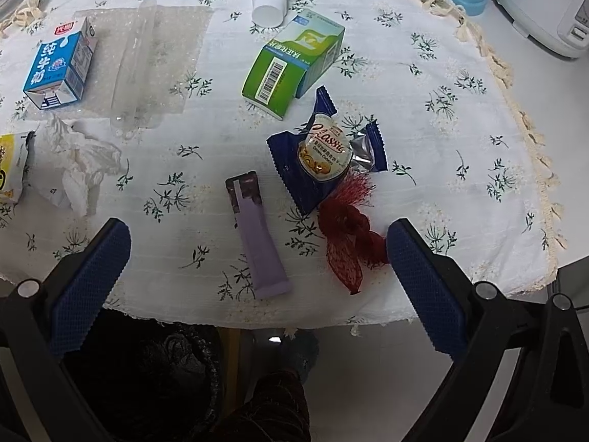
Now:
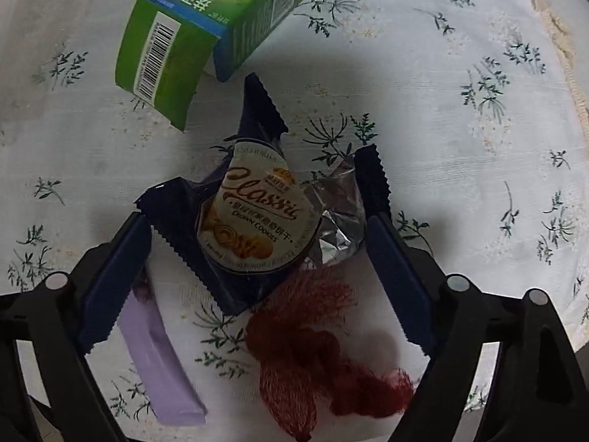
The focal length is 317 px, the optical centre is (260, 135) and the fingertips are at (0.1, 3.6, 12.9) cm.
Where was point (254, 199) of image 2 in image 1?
[324, 139]
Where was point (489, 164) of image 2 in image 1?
[444, 140]
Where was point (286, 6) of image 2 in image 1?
[329, 62]
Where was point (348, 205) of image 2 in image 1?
[365, 152]
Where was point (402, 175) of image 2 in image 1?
[392, 143]
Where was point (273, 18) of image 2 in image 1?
[323, 67]
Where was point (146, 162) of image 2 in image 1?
[258, 135]
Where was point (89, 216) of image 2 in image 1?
[221, 164]
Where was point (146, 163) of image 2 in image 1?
[258, 136]
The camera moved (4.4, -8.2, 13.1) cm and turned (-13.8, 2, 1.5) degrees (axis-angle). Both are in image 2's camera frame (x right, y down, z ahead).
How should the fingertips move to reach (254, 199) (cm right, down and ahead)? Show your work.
Match in image 1: (324, 139)
Lens distortion: small
Without the rotation = (324, 139) rotated by (13.8, -2, -1.5) degrees = (313, 60)
Disparity in y = 60 − 199 = -139 px
Pixels from centre = 60 − 135 = -75 px
Depth = (focal length × move down − pixels from centre × move ahead) / disparity = (317 × (-8.2) − (-75) × 13.1) / (-139) = (-2599.4 − (-982.5)) / (-139) = -1616.9 / (-139) = 11.6 cm
Right of the camera = (x − centre x) × depth / focal length = (254 − 260) × 11.6 / 317 = -0.2 cm
Down from the camera = (y − centre y) × depth / focal length = (199 − 135) × 11.6 / 317 = 2.3 cm
Offset = (right, down, depth) − fingertips = (-0.2, 2.3, 11.6) − (0.1, 3.6, 12.9) = (-0.3, -1.3, -1.3) cm
Between the fingers? maybe
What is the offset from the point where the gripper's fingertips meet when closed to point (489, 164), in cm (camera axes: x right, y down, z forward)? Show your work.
Match in image 1: (444, 140)
Lens distortion: large, but it has little effect on this depth
Without the rotation = (444, 140) rotated by (13.8, -2, -1.5) degrees = (433, 58)
Disparity in y = 58 − 164 = -106 px
Pixels from centre = 58 − 135 = -77 px
Depth = (focal length × move down − pixels from centre × move ahead) / disparity = (317 × (-8.2) − (-77) × 13.1) / (-106) = (-2599.4 − (-1008.7)) / (-106) = -1590.7 / (-106) = 15.0 cm
Right of the camera ≈ 13.4 cm
Down from the camera ≈ 1.7 cm
Offset = (right, down, depth) − fingertips = (13.4, 1.7, 15.0) − (0.1, 3.6, 12.9) = (13.3, -1.9, 2.1) cm
Between the fingers? no
